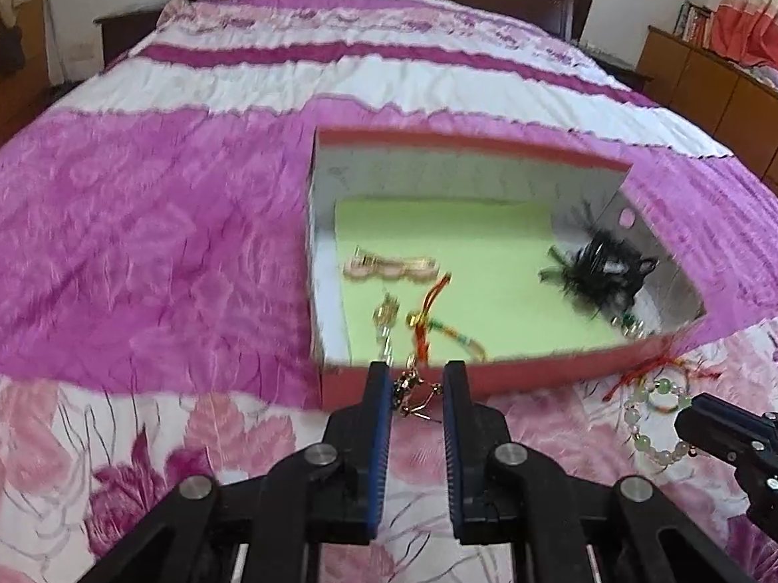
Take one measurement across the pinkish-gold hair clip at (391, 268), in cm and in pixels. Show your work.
Actual span ≈ 6.5 cm
Endpoints: (346, 261), (437, 276)
Apparent span = √((437 - 346)² + (276 - 261)²) = 92 px
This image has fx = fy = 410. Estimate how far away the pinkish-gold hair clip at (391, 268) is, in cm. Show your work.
Distance from the camera = focal length × actual span / apparent span = 410 × 6.5 / 92 = 29.0 cm
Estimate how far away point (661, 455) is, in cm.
21.5
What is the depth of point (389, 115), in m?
0.494
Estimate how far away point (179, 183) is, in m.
0.303
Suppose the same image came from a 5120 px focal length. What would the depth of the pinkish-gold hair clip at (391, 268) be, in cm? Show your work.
Distance from the camera = focal length × actual span / apparent span = 5120 × 6.5 / 92 = 361.7 cm
